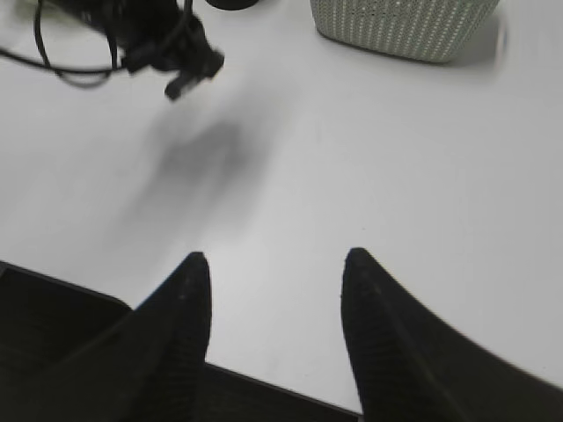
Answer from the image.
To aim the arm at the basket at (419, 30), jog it 0.144 m to the right and 0.044 m up.
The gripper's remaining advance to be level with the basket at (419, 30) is 0.352 m.
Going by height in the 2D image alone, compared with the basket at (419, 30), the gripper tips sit lower.
